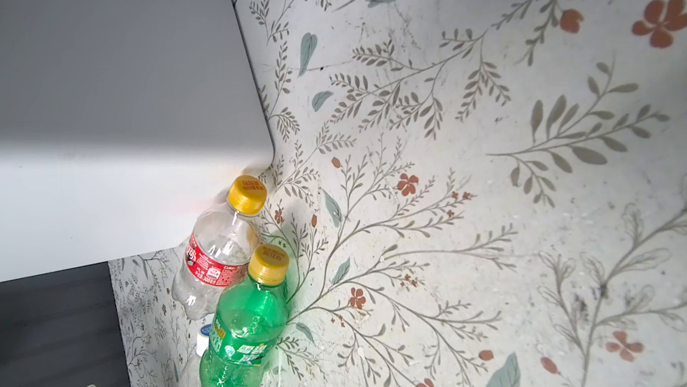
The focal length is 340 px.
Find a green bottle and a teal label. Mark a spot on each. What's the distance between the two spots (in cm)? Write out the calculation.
Green bottle: pixel (252, 309), depth ≈ 27.5 cm
Teal label: pixel (239, 354), depth ≈ 28.1 cm
Offset in the image plane ≈ 3.8 cm
Depth offset = 28.1 - 27.5 = 0.6 cm
Distance = √(offset in the image plane² + depth offset²) = √(3.8² + 0.6²) = 3.8 cm
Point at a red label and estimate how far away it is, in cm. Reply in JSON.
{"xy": [215, 273], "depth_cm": 30.4}
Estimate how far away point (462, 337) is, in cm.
20.1
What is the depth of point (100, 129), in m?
0.209
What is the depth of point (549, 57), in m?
0.159
